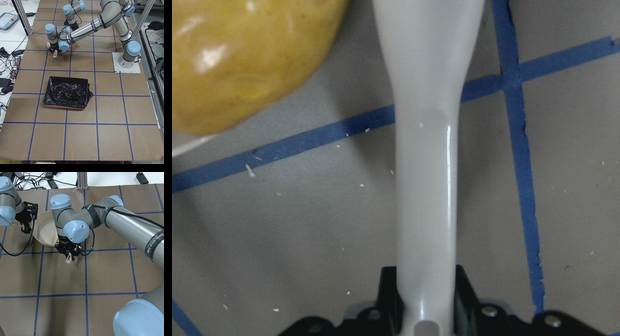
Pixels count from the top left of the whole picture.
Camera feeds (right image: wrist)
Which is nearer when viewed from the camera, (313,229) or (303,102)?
(303,102)

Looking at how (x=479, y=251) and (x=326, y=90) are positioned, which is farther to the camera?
(x=479, y=251)

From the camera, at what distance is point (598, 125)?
0.610 ft

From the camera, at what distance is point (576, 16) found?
6.30 inches

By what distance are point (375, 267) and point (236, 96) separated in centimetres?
13.5

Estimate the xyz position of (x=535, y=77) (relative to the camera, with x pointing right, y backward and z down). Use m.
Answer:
(0.073, -0.171, -0.048)

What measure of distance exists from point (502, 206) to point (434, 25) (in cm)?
12.9

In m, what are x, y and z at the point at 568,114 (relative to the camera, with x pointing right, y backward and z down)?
(0.096, -0.181, -0.031)

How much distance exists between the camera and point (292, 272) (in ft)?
0.681

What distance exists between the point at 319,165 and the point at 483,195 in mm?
99

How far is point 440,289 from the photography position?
4.98 inches

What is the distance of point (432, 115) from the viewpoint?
117 millimetres

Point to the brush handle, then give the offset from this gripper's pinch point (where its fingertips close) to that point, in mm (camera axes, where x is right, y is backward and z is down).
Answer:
[424, 174], offset (-2, 40, -56)

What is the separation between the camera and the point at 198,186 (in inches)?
6.99

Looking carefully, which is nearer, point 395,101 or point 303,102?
point 395,101

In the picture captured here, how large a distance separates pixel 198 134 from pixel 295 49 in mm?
59

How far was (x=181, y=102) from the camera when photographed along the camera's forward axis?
12.6 cm

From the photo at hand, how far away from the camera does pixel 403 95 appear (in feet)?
0.388
